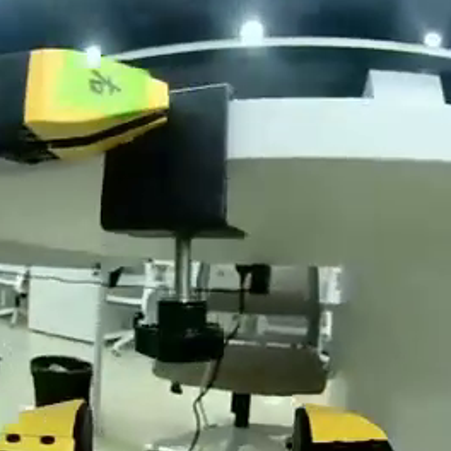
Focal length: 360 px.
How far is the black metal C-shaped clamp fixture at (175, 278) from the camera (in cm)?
13.7
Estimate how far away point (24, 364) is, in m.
2.026
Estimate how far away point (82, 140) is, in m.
0.124
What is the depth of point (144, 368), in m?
2.325
